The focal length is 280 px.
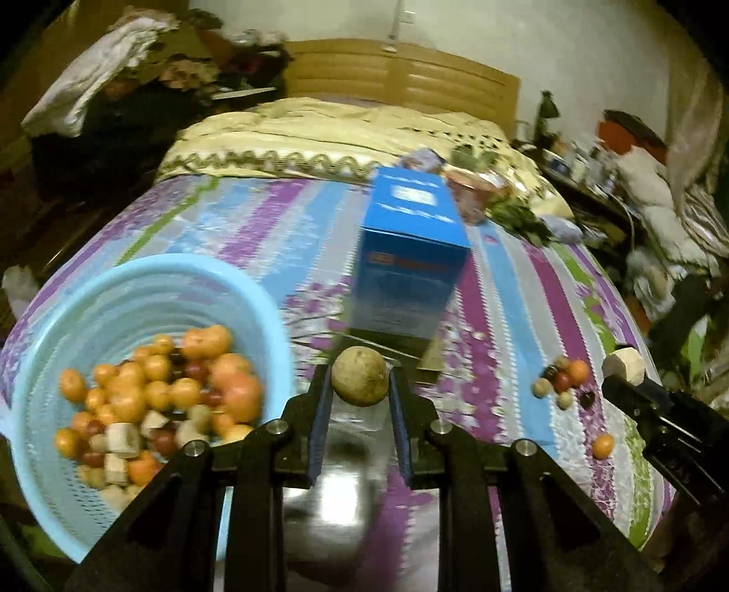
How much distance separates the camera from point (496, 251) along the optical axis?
558 mm

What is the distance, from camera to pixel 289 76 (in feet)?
4.185

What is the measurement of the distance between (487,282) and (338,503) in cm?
44.2

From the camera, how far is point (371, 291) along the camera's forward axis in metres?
0.222

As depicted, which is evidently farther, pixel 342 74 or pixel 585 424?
pixel 342 74

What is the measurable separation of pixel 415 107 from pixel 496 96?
519 mm

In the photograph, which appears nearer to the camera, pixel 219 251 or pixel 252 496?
pixel 252 496

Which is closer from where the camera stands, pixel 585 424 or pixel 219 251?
pixel 585 424

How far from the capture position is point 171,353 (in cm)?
28.2

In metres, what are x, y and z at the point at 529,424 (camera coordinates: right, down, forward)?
(0.210, 0.152, 0.287)

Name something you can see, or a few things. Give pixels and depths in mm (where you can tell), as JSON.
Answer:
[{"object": "round brownish fruit", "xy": [360, 376], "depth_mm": 107}, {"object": "light blue basket", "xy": [151, 278], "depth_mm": 275}, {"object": "blue carton", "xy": [410, 255], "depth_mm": 197}, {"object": "single orange fruit", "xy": [603, 445]}]

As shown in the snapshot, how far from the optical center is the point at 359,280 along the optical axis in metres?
0.216

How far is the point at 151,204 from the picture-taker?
22.80 inches

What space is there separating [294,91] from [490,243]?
1.585 metres

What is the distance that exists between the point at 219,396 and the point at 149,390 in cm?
8.5

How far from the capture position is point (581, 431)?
0.887ft

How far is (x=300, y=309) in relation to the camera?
0.380 metres

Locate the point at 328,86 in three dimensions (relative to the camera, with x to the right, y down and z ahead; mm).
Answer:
(-212, -1312, 1310)
